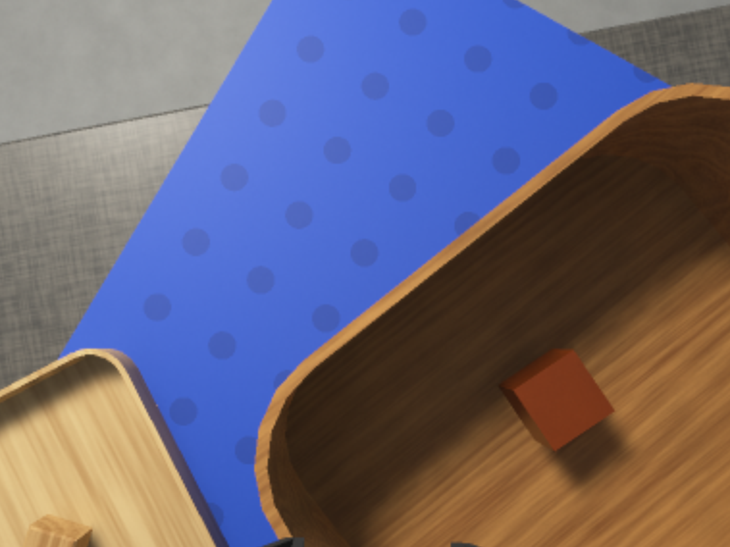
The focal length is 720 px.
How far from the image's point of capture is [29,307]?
32.0cm

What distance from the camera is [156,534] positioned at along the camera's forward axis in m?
0.308

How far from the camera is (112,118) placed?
1.258m

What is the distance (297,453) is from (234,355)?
0.171 ft

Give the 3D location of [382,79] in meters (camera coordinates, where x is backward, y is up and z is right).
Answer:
(-0.332, 0.088, 0.007)

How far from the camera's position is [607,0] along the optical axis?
1307 mm

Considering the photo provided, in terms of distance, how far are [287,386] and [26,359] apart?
0.498ft

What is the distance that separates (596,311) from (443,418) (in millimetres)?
83

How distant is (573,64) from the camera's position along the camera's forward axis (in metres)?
0.336

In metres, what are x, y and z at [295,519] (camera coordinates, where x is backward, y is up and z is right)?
(-0.256, -0.090, -0.025)

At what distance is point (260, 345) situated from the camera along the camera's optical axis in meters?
0.320

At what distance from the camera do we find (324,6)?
1.097 ft

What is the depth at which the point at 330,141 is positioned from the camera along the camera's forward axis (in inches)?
12.95
